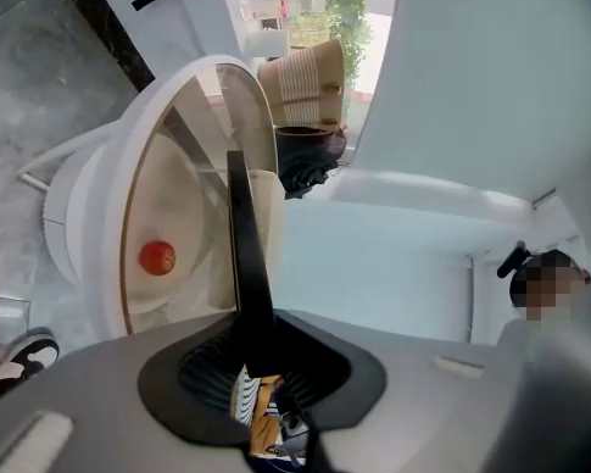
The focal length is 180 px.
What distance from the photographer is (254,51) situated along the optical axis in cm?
32.7

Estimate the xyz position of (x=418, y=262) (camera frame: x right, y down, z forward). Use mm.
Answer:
(1316, 289, 1836)

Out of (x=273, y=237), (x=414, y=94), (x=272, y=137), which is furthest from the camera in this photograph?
(x=414, y=94)

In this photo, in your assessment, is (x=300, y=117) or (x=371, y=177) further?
(x=371, y=177)

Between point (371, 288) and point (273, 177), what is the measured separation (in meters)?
1.833

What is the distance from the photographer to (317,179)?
0.768 metres

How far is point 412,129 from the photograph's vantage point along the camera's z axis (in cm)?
68.2

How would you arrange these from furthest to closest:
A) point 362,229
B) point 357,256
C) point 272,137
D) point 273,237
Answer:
point 357,256 → point 362,229 → point 272,137 → point 273,237

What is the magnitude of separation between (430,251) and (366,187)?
52.50 inches

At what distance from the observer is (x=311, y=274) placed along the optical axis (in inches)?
72.78

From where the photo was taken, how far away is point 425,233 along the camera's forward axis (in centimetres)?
127.9

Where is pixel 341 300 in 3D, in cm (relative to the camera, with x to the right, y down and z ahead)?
(46.2, 62.7, 177.8)

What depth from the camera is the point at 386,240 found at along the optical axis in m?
1.531

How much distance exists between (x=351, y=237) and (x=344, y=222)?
0.344 m

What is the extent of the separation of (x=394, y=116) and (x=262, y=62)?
1.791 ft

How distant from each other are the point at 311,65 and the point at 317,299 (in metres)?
1.779

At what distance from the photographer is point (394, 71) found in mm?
449

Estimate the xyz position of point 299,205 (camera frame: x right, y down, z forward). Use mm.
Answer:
(23, -180, 1056)

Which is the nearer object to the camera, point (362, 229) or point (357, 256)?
point (362, 229)

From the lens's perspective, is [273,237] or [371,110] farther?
[371,110]

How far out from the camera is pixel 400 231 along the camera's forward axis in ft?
4.239

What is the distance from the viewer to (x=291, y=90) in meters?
0.450

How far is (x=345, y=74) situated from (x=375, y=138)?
426 mm
